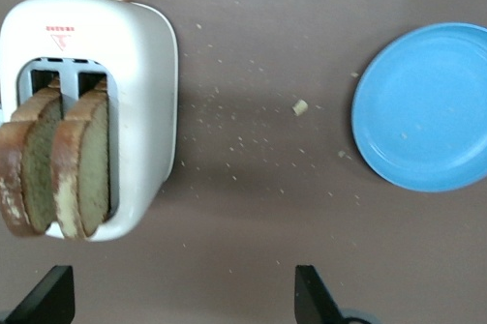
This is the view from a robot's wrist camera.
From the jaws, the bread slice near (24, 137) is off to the left as seen in the photo.
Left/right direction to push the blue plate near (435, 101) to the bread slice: left.
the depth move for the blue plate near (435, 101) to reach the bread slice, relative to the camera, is closer
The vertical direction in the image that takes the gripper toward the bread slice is up.
